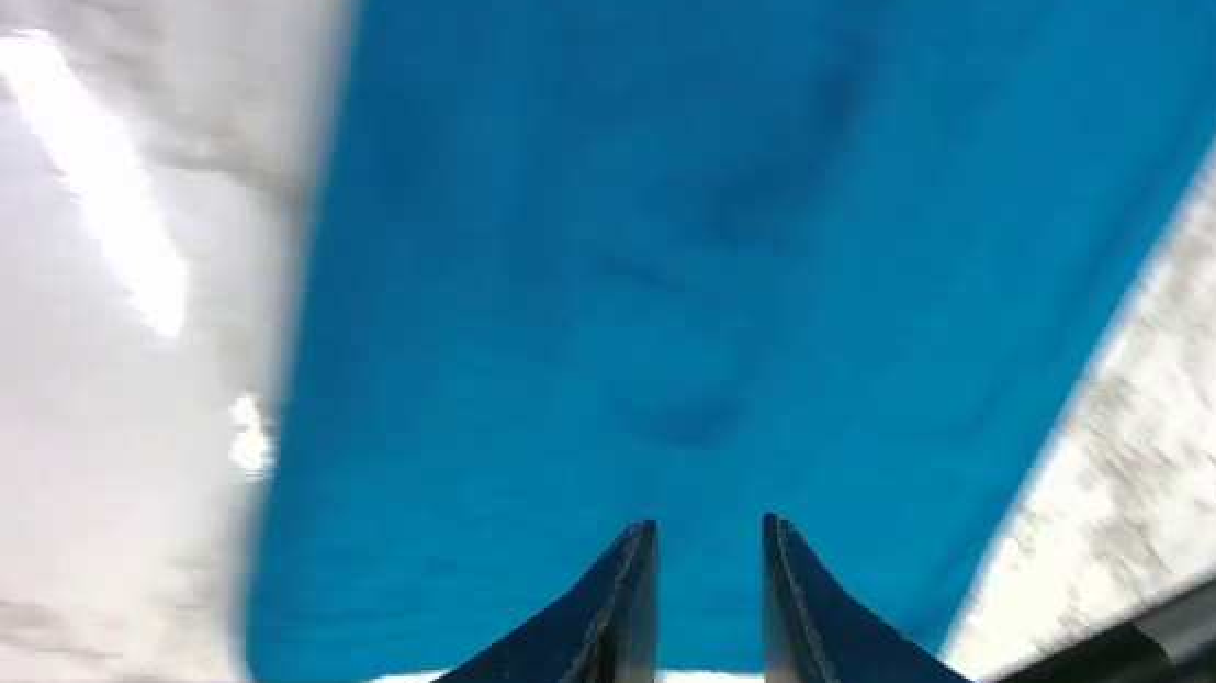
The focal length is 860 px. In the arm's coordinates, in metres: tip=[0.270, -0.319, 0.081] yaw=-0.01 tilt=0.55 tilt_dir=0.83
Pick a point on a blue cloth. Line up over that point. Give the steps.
Blue cloth: at (729, 214)
Spot straight below the gripper: (598, 389)
Gap right in the image ≈ 0.033 m
Gap up in the image ≈ 0.040 m
Image right, in the arm's axes = (cos(yaw), sin(yaw)) = (cos(-0.01), sin(-0.01)) = (1.000, -0.010)
Image up, in the arm's axes = (-sin(yaw), cos(yaw)) = (0.010, 1.000)
Move = gap right · image right + gap up · image up = 0.033 · (1.000, -0.010) + 0.040 · (0.010, 1.000) = (0.033, 0.040) m
Target = tip + move = (0.270, -0.319) + (0.033, 0.040) = (0.303, -0.279) m
Distance to move = √(0.033² + 0.040²) = 0.052 m
Already lined up (within 0.02 m)? 0.052 ≥ 0.02, so no
